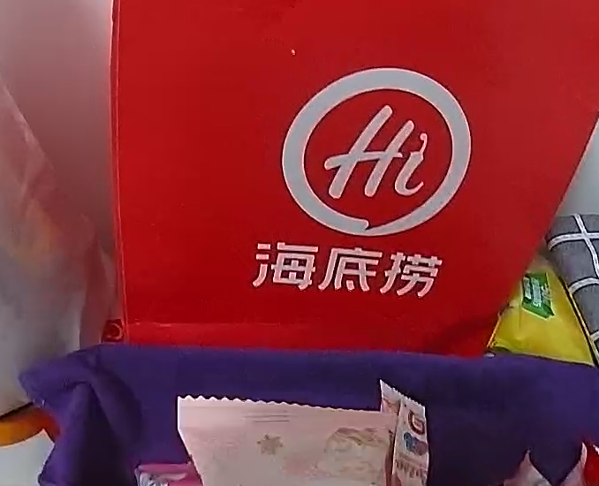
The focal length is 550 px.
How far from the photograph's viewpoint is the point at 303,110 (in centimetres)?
21.9

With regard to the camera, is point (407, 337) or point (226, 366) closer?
point (226, 366)

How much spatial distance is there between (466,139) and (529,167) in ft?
0.136

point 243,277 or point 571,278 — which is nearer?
point 243,277

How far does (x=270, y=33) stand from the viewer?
0.198 m

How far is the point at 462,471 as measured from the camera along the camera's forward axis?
10.98 inches

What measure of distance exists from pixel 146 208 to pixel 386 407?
15.3cm

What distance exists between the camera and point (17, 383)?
0.248 m

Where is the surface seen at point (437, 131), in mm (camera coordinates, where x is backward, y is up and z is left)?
(-233, 51, -60)

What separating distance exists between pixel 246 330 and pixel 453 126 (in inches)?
5.84

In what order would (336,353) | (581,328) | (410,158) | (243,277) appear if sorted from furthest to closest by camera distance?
(581,328) → (336,353) → (243,277) → (410,158)

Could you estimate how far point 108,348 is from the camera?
27.2 centimetres

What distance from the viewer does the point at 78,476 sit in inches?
8.26

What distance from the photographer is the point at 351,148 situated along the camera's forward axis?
0.762 feet

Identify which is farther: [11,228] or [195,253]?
[195,253]

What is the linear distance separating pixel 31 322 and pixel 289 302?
0.435 ft

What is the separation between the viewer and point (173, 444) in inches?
10.43

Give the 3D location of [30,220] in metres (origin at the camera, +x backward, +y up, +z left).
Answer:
(-0.239, 0.017, 0.127)

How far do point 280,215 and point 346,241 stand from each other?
3.6 cm

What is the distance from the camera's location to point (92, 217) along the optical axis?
34.3 centimetres

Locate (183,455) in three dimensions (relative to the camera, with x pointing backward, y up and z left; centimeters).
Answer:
(-26.1, -10.8, 6.1)

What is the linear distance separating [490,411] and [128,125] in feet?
0.863

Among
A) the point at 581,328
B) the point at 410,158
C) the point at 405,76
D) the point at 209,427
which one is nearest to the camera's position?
the point at 209,427
